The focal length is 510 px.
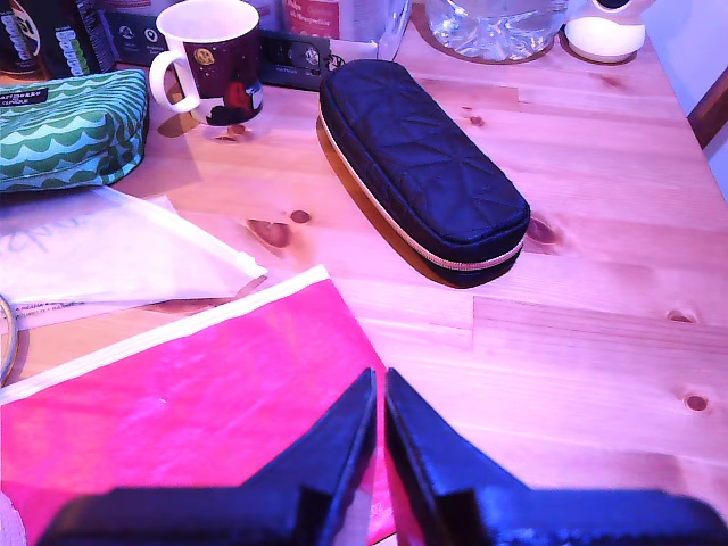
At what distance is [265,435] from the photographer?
266 mm

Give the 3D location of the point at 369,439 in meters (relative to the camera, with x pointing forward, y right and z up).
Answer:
(0.109, -0.001, -0.035)

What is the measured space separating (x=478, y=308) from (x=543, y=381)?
0.058 metres

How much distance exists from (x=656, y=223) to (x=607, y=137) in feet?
0.348

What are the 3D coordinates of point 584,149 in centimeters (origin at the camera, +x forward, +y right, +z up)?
(44.0, 18.1, 10.8)

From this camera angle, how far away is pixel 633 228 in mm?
379

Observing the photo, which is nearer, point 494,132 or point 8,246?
point 8,246

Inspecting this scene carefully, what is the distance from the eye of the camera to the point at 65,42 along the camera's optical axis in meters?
0.473

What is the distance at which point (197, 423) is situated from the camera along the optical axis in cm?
26.7

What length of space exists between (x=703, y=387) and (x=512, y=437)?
12.1cm

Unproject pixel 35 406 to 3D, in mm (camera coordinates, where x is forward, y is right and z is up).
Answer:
(270, -176, -68)

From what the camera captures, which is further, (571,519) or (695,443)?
(695,443)

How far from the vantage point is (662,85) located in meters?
0.525

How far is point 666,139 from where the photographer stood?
1.511 ft

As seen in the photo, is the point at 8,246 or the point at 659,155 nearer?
the point at 8,246

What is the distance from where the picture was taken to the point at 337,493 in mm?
77

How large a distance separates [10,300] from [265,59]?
30.6cm

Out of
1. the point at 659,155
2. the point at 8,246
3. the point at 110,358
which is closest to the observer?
the point at 110,358

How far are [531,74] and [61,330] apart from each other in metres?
0.471

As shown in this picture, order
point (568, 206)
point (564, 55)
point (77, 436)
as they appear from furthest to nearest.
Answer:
point (564, 55)
point (568, 206)
point (77, 436)

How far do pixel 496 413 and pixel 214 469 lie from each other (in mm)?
150

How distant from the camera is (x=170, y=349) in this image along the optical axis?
0.965 ft

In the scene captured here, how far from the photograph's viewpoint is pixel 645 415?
0.940 ft
